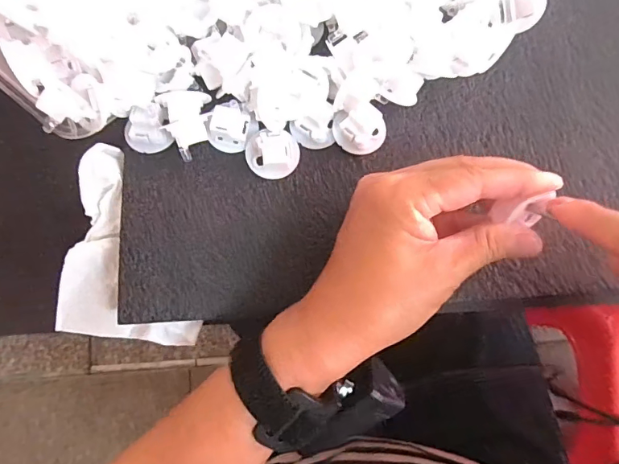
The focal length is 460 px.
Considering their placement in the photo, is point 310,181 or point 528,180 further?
point 310,181

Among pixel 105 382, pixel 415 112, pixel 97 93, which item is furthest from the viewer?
pixel 105 382

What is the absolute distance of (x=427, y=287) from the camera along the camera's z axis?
0.720 ft

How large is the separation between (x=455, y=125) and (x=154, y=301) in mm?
211

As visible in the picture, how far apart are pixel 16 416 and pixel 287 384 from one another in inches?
40.81

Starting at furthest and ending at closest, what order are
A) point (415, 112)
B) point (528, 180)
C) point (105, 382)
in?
point (105, 382), point (415, 112), point (528, 180)

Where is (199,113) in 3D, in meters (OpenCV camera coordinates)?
(-0.068, -0.073, 0.278)

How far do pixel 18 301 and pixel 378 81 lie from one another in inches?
14.24

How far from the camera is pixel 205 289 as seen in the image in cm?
26.5

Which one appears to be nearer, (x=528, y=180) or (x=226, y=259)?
(x=528, y=180)

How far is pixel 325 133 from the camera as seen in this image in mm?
285

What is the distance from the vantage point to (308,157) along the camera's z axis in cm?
28.7

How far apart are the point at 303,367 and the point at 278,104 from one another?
155 millimetres

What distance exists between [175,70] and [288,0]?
8.1 cm

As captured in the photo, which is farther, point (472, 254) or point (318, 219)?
point (318, 219)

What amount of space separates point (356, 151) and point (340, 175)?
0.018 meters

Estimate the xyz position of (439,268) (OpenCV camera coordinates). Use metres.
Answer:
(0.061, 0.017, 0.221)

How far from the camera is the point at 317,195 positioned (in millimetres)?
284

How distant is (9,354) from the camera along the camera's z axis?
996 mm

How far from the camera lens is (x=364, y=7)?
0.910ft

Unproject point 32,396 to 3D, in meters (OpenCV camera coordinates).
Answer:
(-0.600, 0.355, 0.987)

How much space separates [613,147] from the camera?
0.287m

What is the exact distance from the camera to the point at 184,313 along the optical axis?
259 mm
